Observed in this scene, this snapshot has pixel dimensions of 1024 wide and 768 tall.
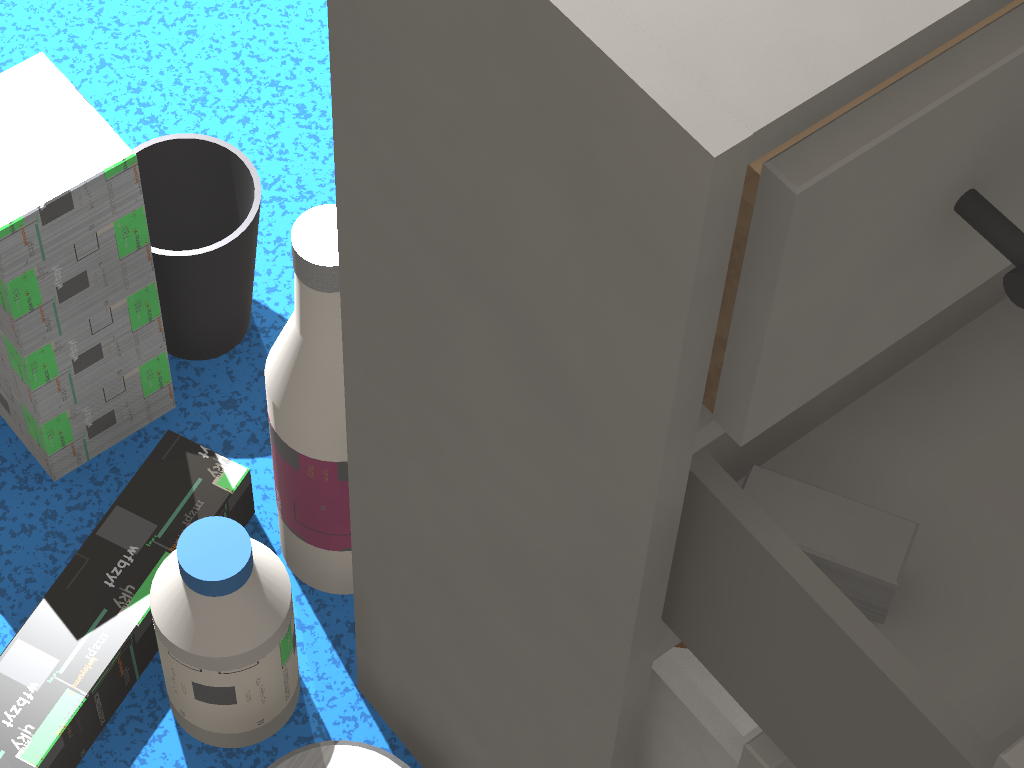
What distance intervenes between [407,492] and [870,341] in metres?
0.24

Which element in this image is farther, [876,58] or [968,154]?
[968,154]

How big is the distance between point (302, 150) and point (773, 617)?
58.5 cm

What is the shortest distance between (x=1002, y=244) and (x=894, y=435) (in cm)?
19.4

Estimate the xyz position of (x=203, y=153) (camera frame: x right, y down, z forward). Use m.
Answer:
(-0.145, -0.108, 1.079)

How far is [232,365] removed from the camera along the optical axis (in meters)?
1.12

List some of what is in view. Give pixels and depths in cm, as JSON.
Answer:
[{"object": "cup", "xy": [198, 214], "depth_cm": 111.1}]

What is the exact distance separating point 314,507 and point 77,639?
117 millimetres

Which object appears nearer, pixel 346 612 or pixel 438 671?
pixel 438 671

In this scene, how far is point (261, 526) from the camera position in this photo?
107.1 centimetres

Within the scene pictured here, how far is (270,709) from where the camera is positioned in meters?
0.99

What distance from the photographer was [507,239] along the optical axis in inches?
25.31

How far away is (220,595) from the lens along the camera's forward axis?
92.2 centimetres

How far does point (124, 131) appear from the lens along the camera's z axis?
1201 mm

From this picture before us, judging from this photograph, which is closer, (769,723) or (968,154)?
(968,154)

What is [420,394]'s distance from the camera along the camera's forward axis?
0.77 meters

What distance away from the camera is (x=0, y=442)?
109.2cm

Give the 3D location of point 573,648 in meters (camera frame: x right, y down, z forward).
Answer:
(0.021, 0.089, 0.771)
